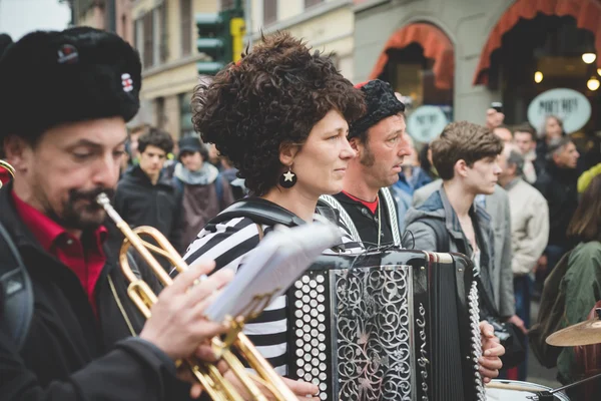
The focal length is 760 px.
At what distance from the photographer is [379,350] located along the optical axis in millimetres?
2576

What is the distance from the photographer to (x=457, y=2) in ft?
41.4

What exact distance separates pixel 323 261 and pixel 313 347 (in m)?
0.28

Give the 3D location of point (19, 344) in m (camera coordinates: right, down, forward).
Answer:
(-0.55, 0.28, 1.47)

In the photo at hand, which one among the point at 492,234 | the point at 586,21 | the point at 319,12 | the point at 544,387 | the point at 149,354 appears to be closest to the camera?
the point at 149,354

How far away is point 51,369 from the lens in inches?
61.2

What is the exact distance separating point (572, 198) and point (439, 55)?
206 inches

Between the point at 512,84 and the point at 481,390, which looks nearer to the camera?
the point at 481,390

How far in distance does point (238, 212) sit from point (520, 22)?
9.91m

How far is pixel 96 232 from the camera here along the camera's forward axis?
1.75m

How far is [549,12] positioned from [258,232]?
8779 mm

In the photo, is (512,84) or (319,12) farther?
(319,12)

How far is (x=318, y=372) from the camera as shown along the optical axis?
8.06 feet

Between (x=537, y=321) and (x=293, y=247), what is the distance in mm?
3383

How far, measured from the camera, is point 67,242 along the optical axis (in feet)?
5.49

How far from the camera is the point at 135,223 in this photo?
6.97 meters

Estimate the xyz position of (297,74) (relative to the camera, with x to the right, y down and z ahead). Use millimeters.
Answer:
(-9, -440, 2658)

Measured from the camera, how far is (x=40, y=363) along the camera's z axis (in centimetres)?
154

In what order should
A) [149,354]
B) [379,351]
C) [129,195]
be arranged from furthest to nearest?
[129,195]
[379,351]
[149,354]

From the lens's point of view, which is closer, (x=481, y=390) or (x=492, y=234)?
(x=481, y=390)

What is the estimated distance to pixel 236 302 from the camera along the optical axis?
1.54 meters

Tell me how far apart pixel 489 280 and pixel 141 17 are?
28390 mm

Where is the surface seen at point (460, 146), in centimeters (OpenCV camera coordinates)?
(97, -32, 460)
